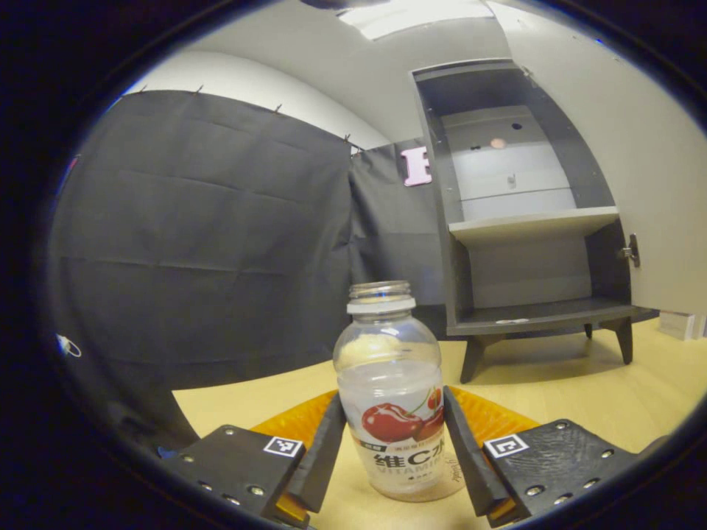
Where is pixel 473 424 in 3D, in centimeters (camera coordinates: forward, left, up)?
(8.0, -5.5, -9.1)

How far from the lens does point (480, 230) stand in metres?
0.23

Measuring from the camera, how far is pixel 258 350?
0.52 metres

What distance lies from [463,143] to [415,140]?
0.44 m

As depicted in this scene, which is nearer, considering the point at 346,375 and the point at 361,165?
the point at 346,375

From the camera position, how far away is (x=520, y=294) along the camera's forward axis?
31.1 cm

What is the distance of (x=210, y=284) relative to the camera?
0.47 metres

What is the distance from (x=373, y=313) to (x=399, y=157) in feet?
2.62

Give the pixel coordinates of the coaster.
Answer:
(455, 471)

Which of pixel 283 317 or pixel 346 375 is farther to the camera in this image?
pixel 283 317

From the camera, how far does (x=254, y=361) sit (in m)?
0.51

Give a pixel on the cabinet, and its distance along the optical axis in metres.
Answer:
(530, 220), 0.185 metres

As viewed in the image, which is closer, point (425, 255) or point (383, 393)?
point (383, 393)

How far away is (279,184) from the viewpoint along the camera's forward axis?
63.2cm

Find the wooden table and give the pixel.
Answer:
(582, 390)

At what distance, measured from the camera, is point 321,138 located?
0.78 meters

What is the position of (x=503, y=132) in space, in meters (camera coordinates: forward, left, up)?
(0.320, -0.277, 0.302)

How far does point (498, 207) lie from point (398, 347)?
0.35m

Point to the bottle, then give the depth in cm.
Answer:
(390, 390), 9.4 cm

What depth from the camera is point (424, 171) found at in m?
0.69
